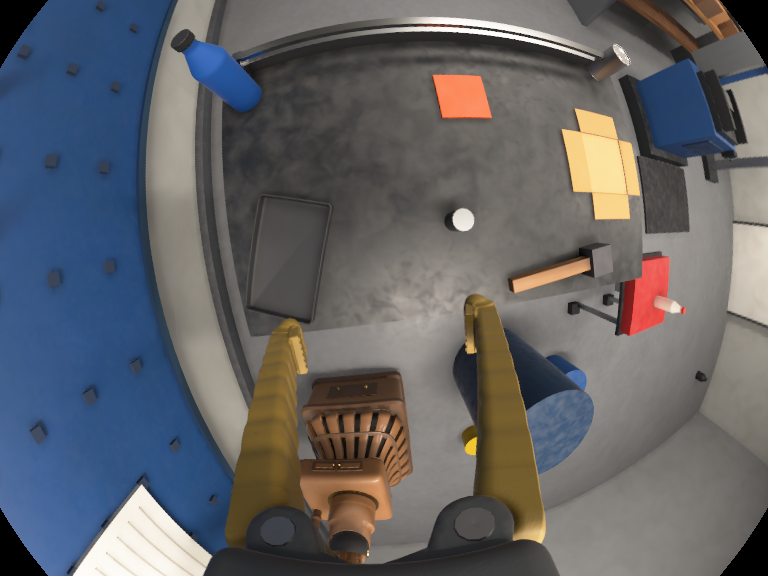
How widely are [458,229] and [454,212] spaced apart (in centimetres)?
2.8

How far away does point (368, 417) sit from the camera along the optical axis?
1.09m

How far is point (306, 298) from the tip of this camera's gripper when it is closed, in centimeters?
28.7

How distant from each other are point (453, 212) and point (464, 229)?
0.03 m

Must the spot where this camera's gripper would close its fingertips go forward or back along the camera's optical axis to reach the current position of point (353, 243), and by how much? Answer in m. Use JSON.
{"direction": "forward", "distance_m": 0.231}

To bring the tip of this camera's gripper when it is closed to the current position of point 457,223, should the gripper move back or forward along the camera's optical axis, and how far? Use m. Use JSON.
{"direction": "forward", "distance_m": 0.166}

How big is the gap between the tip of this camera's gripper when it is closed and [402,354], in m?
1.28

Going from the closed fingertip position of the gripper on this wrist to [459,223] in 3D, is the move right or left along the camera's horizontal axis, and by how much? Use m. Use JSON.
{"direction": "right", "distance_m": 0.118}

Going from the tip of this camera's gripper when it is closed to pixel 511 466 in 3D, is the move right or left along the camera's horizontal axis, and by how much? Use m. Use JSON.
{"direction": "right", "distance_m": 0.036}

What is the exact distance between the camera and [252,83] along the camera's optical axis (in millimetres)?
351

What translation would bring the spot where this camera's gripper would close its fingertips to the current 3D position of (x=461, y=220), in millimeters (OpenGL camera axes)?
(122, 141, -165)

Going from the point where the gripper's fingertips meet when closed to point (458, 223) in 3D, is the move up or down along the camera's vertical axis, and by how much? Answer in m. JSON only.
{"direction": "up", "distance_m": 0.136}

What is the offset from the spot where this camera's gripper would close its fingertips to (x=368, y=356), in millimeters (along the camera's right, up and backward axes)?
(-87, -349, -1232)

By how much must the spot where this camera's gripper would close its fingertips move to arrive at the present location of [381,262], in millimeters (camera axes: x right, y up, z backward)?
(-4, 81, -238)

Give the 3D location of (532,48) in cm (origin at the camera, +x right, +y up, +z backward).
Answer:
(33.3, 53.7, -35.7)

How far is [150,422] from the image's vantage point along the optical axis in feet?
2.04

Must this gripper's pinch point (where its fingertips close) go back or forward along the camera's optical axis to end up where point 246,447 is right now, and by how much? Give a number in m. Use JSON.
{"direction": "back", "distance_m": 0.154}

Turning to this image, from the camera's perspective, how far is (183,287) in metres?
1.06

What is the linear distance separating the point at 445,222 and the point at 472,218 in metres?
0.06

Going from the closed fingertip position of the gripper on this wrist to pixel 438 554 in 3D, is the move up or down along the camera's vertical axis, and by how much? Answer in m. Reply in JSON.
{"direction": "down", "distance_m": 0.018}
